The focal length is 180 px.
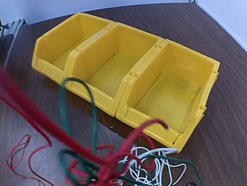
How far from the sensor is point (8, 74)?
16.19 inches

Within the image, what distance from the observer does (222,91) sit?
0.363 m

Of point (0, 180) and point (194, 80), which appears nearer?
point (0, 180)

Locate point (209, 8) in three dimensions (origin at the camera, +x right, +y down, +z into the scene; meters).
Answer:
(0.345, -0.343, 0.617)

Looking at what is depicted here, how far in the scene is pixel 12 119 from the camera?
0.326 m

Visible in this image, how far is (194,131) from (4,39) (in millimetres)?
602

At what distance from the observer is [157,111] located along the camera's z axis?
0.333 m

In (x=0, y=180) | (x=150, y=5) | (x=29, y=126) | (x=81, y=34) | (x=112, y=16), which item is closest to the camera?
(x=0, y=180)

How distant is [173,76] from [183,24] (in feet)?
0.831

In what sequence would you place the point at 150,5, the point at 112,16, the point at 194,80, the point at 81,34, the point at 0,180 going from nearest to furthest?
the point at 0,180, the point at 194,80, the point at 81,34, the point at 112,16, the point at 150,5

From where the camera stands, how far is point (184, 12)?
1.960 feet

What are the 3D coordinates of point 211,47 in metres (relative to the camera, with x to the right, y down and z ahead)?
(0.248, -0.130, 0.462)

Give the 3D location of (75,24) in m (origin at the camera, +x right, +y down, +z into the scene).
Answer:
(-0.123, -0.173, 0.430)

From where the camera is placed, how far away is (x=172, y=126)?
31.2 cm

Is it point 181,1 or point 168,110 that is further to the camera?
point 181,1

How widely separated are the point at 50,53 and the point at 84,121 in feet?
0.640

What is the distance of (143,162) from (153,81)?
0.539 ft

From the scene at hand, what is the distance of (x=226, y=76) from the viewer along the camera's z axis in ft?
1.283

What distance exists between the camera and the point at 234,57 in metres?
0.438

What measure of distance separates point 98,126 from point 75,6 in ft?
1.724

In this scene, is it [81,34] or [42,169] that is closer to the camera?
[42,169]

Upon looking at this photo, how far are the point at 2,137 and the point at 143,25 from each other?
1.567 ft

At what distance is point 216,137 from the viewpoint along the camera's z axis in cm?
29.6
